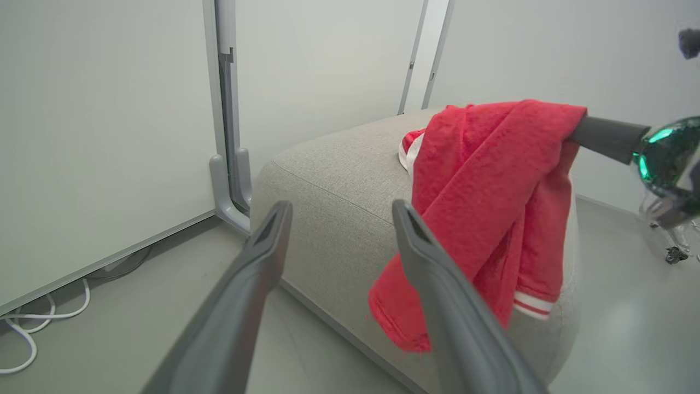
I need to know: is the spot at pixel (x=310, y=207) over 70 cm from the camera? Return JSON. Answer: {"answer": false}
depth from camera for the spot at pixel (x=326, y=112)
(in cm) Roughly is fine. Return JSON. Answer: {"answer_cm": 101}
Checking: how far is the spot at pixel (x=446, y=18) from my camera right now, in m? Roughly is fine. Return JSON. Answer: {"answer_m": 1.24}
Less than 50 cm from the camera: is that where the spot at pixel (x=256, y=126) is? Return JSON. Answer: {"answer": false}
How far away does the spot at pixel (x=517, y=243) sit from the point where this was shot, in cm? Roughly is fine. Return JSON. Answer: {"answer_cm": 20}
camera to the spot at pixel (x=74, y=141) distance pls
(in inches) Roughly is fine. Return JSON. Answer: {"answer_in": 18}
